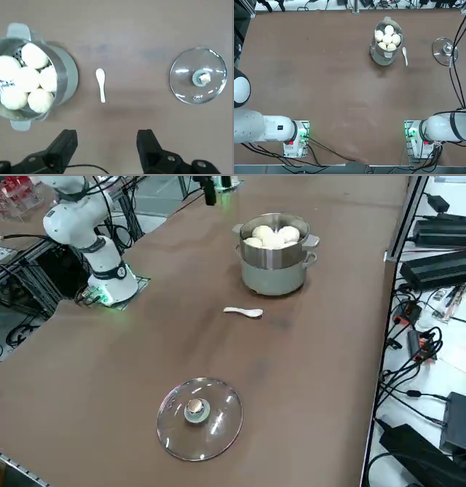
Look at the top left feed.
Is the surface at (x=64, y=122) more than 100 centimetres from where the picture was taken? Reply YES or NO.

NO

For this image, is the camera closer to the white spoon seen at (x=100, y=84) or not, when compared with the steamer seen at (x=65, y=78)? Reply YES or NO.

NO

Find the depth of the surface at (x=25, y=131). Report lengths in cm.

64.6 centimetres

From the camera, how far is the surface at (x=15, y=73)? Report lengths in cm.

43.3 centimetres

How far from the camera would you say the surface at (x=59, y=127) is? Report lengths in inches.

25.1 inches

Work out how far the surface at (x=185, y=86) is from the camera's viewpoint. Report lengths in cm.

58.5 centimetres

